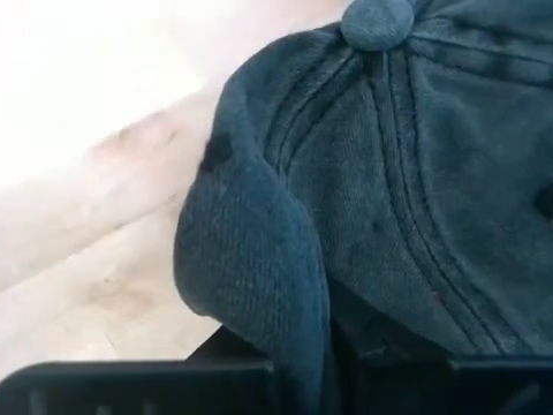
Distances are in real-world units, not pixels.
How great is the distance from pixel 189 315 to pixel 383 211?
133mm

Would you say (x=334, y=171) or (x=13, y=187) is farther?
(x=13, y=187)

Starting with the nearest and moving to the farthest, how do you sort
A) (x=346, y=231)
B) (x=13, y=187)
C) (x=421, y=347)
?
(x=421, y=347), (x=346, y=231), (x=13, y=187)

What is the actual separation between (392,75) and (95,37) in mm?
150

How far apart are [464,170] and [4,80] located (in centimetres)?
20.6

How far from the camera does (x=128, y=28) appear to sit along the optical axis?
185 millimetres

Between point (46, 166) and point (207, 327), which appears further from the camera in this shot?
point (207, 327)

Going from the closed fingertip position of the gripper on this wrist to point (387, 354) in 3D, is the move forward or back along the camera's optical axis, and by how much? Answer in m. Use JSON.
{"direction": "back", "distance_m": 0.051}

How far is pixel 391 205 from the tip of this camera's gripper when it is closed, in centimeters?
3.7

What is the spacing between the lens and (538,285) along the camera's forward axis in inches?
4.61

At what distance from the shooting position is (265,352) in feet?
0.198

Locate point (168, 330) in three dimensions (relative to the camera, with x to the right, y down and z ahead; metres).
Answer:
(-0.059, 0.067, 0.200)

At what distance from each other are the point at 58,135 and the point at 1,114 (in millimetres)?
28

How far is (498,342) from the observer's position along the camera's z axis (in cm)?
11.2

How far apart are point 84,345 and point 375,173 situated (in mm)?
174

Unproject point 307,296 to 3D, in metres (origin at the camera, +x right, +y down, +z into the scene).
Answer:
(0.006, 0.018, 0.077)

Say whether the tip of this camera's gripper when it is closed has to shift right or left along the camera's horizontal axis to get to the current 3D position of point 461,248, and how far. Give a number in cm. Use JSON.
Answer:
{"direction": "right", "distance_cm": 5.2}

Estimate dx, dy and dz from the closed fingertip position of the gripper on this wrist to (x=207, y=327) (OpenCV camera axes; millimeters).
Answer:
(-42, 47, 95)

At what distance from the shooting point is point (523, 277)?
11.7 cm

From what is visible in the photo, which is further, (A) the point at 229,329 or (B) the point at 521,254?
(B) the point at 521,254

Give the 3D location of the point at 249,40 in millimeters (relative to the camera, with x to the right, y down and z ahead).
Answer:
(-15, -89, 199)

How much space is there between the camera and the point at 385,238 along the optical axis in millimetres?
112

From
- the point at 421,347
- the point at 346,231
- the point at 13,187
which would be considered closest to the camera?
the point at 421,347

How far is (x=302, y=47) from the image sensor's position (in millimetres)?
105

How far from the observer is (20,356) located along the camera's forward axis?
185 millimetres

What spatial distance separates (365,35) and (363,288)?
0.074 m

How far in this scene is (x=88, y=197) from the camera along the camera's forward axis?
0.187m
